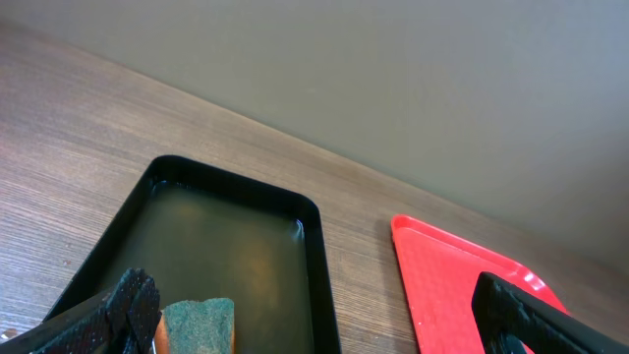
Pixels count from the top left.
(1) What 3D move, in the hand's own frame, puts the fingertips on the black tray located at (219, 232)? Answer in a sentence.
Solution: Move 0.097 m left, 0.123 m down and 0.198 m forward.
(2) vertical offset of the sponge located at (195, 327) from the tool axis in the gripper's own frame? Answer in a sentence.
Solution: For the arm to point straight at the sponge located at (195, 327), its up/down shift in the gripper's frame is 0.112 m down.
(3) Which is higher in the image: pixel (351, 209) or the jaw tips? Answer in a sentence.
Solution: In the image, pixel (351, 209) appears higher than the jaw tips.
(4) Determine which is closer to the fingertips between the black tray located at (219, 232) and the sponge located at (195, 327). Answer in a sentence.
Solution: I'd say the sponge.
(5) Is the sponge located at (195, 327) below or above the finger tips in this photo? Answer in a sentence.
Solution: The sponge located at (195, 327) appears below the finger tips in the photo.
